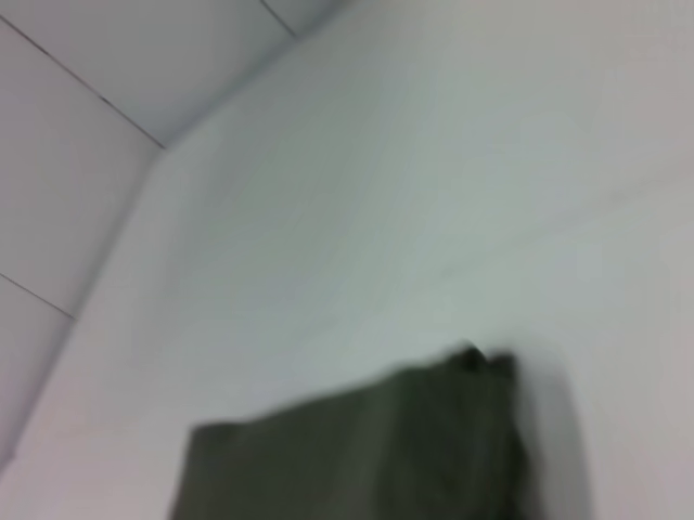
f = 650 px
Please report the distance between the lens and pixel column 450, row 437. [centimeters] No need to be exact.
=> 35 centimeters
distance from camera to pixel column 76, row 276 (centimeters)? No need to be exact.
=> 104 centimeters
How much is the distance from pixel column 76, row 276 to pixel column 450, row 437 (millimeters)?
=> 850 millimeters
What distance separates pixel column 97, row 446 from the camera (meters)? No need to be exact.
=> 0.70 meters
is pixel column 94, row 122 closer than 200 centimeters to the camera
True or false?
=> true
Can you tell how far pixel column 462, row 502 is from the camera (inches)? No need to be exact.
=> 13 inches
